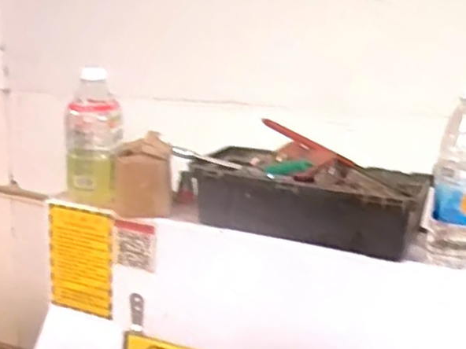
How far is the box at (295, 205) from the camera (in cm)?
86.4
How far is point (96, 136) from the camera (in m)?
0.924
